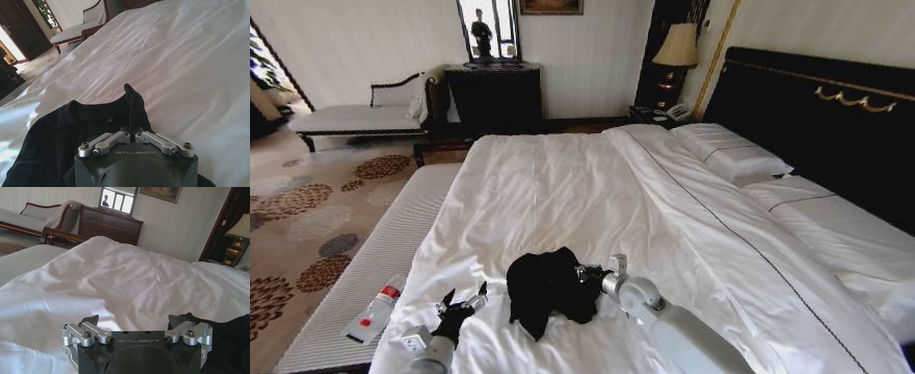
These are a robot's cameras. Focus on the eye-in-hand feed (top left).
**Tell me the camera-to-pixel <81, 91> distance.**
Approximately 0.52 m.

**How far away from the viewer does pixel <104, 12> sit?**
I'd estimate 2.71 m.

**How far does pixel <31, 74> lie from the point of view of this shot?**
Approximately 3.24 m.

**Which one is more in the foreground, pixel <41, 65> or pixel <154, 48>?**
The closer one is pixel <154, 48>.

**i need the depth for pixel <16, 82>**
Close to 3.05 m.

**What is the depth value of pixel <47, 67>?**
Close to 3.20 m.

